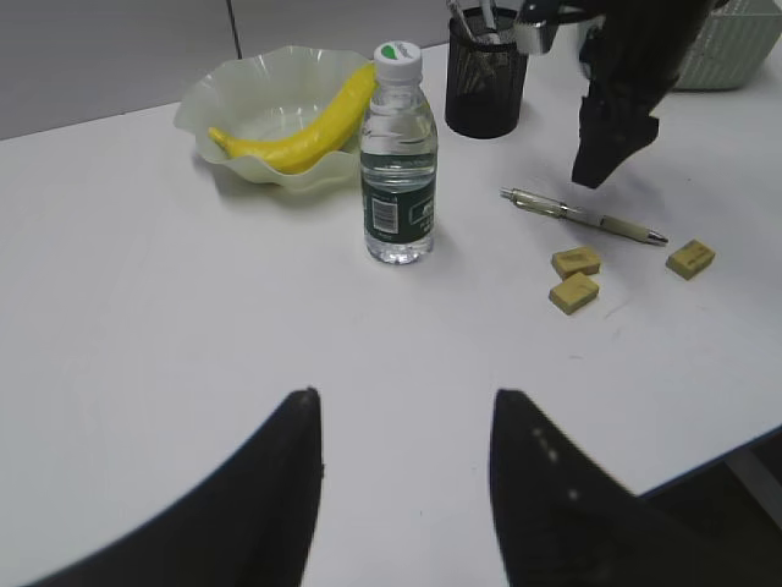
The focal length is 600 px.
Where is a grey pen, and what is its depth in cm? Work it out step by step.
Location: (526, 201)
Edge pixels: (499, 192), (667, 243)
Size in the image = sqrt((667 - 499)**2 + (243 - 192)**2) = 176 px
True size ~ 14.7 cm
Depth = focal length * true size / size in the image = 600 * 14.7 / 176 = 50.1 cm
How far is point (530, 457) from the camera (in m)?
0.091
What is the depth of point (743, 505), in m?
1.070
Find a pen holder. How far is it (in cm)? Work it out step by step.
Location: (486, 72)
Edge pixels: (448, 71), (525, 74)
Size in the image = sqrt((525 - 448)**2 + (74 - 71)**2) = 77 px
True size ~ 7.4 cm
Depth = focal length * true size / size in the image = 600 * 7.4 / 77 = 57.7 cm
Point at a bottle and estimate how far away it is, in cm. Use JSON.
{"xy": [397, 131], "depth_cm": 41.0}
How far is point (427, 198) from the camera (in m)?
0.451
